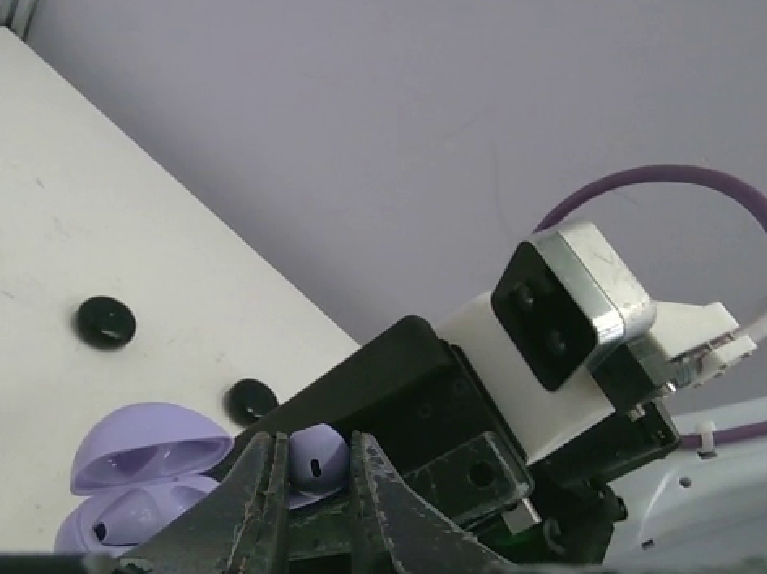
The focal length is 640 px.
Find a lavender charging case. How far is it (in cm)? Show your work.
Position in the image: (137, 469)
Opposite edges: (61, 527), (206, 418)
Span in pixels = √((206 - 61)² + (527 - 418)²) = 181 px
True span ≈ 4.6 cm
Distance = focal length · true span / span in pixels = 640 · 4.6 / 181 = 16.3 cm
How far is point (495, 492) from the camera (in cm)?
19.0
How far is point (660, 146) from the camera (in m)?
0.59
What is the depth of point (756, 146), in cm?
56.0
